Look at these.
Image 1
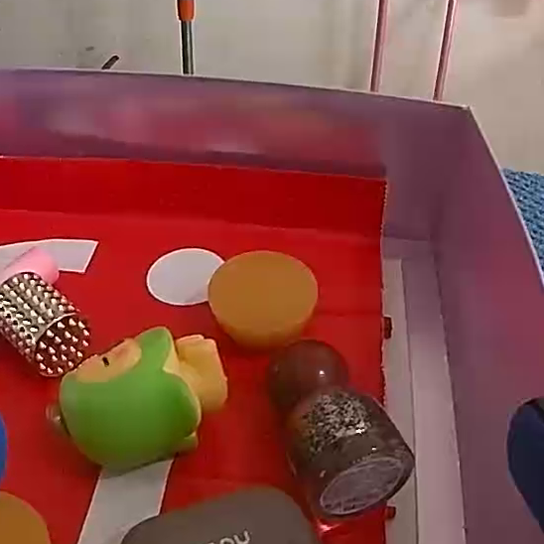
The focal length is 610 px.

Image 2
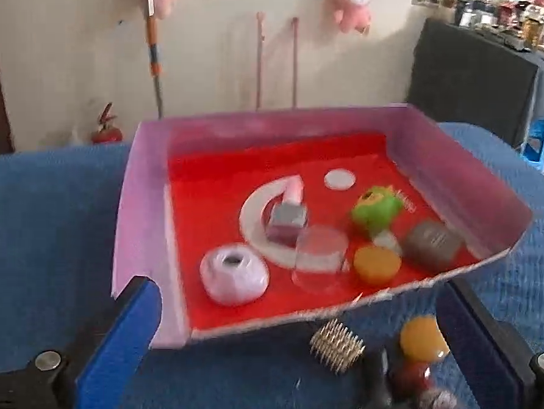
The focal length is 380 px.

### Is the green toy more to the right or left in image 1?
left

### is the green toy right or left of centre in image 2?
right

